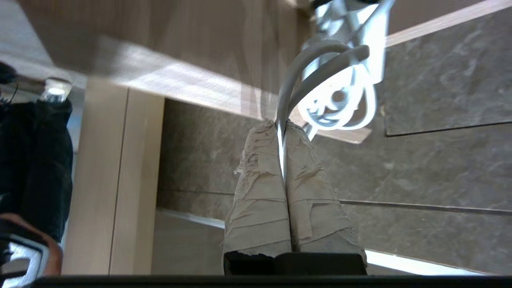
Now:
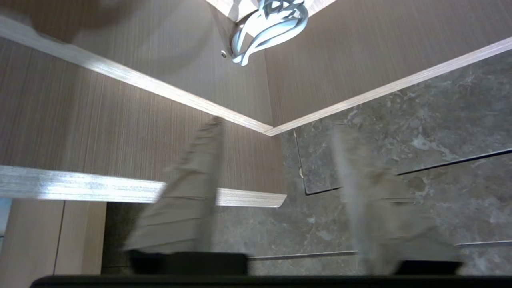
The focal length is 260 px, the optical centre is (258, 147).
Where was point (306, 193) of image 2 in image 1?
[386, 134]
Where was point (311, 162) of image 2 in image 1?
[398, 97]
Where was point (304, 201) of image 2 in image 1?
[382, 143]
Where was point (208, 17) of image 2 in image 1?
out of view
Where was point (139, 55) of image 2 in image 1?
out of view
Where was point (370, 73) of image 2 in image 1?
out of view
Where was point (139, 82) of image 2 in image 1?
out of view
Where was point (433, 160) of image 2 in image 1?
out of view
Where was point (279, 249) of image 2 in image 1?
[342, 193]
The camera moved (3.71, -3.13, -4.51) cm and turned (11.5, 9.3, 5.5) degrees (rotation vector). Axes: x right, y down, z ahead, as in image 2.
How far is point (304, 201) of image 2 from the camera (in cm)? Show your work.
In image 1: (382, 143)
Lens distortion: small
Without the rotation = (382, 143) rotated by (-11.5, -9.3, -5.5) degrees = (336, 185)
Parallax in x = 336 - 304 = 32 px
Pixels from centre = 336 - 258 = 78 px
Depth = (focal length · move right - pixels from centre · move ahead) / parallax = (260 · 3.71 - 78 · (-4.51)) / 32 = (964.6 - (-351.78)) / 32 = 1316.38 / 32 = 41.1 cm
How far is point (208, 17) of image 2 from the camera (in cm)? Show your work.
In image 1: out of view, so can't triangulate
Estimated depth ≈ 27.2 cm
